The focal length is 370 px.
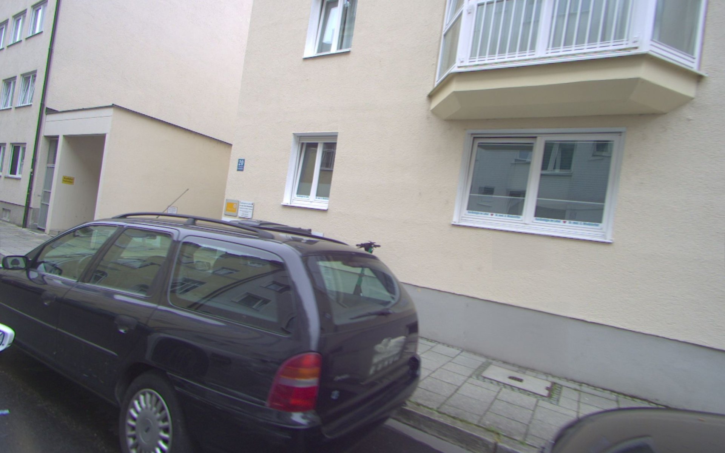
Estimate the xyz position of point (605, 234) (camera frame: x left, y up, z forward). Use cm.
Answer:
(-303, 2, 467)

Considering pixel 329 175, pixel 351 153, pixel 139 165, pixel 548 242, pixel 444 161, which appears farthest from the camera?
pixel 139 165

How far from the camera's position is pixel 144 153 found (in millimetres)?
11688

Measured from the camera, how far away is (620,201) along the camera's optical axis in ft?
15.0

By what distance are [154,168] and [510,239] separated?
11.4 metres

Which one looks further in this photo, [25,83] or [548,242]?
[25,83]

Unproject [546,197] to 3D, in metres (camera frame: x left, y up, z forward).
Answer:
(-2.49, 0.52, 5.08)

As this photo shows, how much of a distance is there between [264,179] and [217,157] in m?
7.25

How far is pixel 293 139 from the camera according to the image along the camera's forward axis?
7.21m

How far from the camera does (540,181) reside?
202 inches

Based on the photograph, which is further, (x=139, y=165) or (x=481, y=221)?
(x=139, y=165)

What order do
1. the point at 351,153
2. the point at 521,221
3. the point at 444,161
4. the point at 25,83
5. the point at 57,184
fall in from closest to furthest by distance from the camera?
the point at 521,221
the point at 444,161
the point at 351,153
the point at 57,184
the point at 25,83

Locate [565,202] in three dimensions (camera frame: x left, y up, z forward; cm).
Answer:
(-266, 43, 492)

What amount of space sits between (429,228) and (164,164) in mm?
10264

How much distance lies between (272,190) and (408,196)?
295cm

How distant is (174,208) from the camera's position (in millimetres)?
12628

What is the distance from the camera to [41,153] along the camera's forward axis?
13.5m

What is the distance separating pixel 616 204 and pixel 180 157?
12530 millimetres

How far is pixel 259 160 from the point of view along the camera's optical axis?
7.69m

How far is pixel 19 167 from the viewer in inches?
583

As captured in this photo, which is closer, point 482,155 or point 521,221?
point 521,221

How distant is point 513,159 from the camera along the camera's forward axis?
5399 millimetres

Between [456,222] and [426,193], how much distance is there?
24.4 inches
